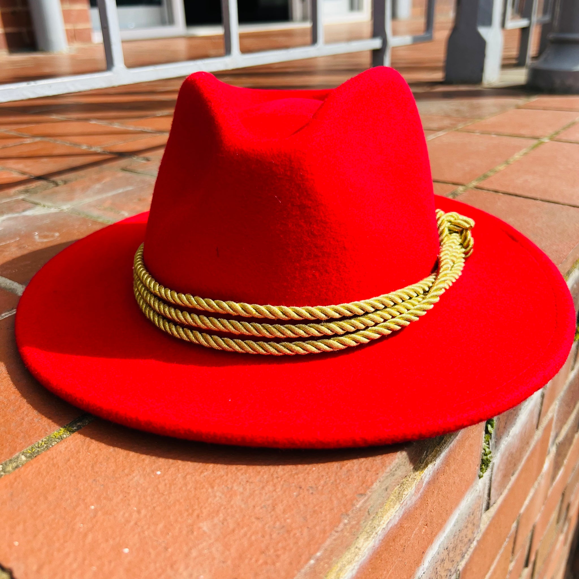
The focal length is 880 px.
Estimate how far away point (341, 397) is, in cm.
47.4
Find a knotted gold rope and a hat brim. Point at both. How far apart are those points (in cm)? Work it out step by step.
Knotted gold rope: at (344, 329), depth ≈ 50.0 cm
Hat brim: at (299, 392), depth ≈ 47.8 cm
Difference across the image ≈ 4.2 cm
Depth difference = 50.0 - 47.8 = 2.2 cm
Distance = sqrt(difference across the image^2 + depth difference^2) = sqrt(4.2^2 + 2.2^2) = 4.7 cm
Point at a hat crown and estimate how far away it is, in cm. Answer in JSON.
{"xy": [294, 194], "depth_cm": 48.4}
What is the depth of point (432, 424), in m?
0.457
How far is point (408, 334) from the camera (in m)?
0.523
